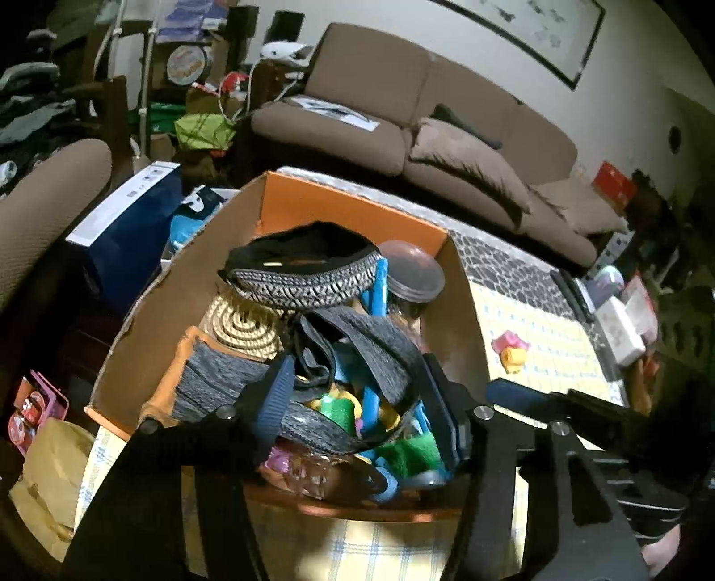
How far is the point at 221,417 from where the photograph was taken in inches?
3.01

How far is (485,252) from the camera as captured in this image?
535 mm

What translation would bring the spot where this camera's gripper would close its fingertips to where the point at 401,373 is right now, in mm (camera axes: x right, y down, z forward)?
(35, 30, 69)

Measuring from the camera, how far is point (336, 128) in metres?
0.863

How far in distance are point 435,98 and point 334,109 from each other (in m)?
0.623

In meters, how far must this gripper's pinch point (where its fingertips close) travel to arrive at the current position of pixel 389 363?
0.081

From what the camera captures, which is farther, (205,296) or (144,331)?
(205,296)

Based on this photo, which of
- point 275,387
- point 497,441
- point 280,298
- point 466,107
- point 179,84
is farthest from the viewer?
point 466,107

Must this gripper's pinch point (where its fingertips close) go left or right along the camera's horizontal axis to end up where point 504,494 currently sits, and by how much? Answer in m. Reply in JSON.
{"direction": "right", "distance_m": 0.036}

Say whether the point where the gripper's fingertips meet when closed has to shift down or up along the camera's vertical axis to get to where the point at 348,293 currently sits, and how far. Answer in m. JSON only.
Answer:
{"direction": "up", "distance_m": 0.030}

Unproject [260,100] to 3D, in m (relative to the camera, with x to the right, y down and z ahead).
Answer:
(-0.357, -0.706, 0.822)

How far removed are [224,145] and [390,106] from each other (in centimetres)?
86.6

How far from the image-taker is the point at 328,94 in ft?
3.935

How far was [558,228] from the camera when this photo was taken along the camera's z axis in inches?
41.83

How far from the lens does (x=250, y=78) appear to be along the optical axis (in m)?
0.759

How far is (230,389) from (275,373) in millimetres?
39

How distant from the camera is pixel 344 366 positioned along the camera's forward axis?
22.2cm

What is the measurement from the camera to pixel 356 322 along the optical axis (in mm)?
217

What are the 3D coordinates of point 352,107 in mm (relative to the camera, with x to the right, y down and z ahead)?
(-14, -951, 1237)

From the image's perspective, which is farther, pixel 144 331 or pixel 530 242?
pixel 530 242

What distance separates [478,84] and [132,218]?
171.5 centimetres

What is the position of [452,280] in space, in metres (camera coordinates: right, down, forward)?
(0.105, -0.008, 0.289)

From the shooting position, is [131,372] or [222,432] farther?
[131,372]

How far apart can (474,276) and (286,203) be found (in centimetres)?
33.5

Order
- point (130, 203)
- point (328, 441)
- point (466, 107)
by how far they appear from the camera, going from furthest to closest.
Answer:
point (466, 107) → point (130, 203) → point (328, 441)

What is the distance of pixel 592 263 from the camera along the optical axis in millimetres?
1140

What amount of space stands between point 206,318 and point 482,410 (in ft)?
0.791
